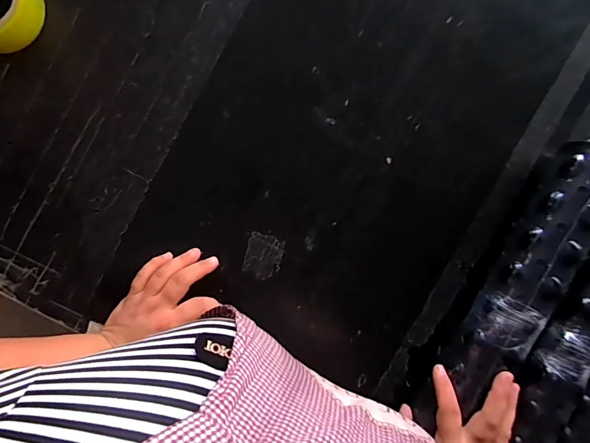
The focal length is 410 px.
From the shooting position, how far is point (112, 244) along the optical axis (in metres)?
0.453

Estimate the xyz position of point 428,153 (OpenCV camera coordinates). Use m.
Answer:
(0.150, -0.078, 0.494)

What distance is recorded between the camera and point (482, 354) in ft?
1.544

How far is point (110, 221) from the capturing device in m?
0.452

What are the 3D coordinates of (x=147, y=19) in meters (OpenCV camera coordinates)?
(-0.169, -0.229, 0.448)

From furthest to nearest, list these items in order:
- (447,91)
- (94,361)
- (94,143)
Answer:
(447,91) > (94,143) > (94,361)

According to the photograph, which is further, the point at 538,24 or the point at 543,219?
the point at 538,24

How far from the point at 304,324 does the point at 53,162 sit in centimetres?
35.2

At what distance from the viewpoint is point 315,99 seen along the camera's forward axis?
0.480 meters

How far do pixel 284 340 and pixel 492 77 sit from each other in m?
0.392

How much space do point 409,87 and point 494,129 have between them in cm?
11.2

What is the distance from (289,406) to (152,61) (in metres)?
0.387

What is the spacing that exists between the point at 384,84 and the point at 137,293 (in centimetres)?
36.7

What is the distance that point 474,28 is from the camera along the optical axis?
504mm

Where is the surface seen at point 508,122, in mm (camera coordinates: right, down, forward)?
(245, -116, 515)

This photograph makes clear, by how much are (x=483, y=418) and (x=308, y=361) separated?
0.623 ft

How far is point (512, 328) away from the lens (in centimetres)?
46.7

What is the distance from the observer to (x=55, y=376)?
24.5cm

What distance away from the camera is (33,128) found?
432 millimetres

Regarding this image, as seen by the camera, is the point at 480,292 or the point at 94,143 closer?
the point at 94,143

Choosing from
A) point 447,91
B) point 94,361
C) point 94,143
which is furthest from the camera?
point 447,91

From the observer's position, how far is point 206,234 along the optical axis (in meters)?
0.471
